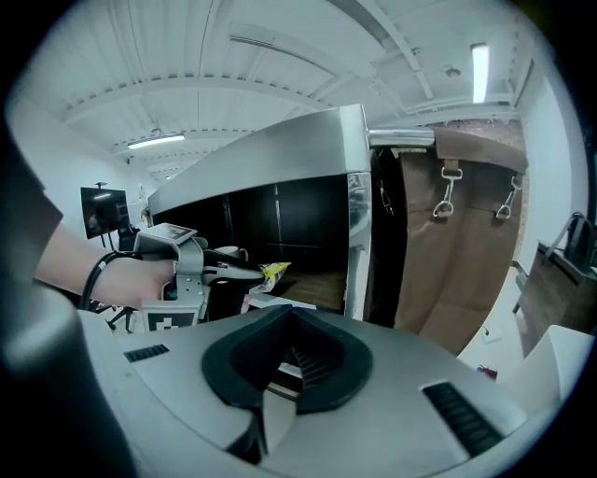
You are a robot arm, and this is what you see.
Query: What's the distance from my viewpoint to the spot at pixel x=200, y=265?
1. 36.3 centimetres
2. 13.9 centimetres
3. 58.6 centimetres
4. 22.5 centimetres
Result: 2.
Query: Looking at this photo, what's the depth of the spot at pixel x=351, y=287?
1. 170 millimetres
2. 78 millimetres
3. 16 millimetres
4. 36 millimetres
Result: 1.
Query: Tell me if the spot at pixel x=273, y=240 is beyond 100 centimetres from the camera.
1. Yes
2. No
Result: 2.
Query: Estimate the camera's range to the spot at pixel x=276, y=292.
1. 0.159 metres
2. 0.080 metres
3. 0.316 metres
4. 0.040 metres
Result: 3.
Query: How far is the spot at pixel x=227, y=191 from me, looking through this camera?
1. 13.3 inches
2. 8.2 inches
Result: 2.
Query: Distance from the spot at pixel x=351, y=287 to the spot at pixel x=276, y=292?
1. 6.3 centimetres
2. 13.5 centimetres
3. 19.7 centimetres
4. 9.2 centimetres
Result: 3.
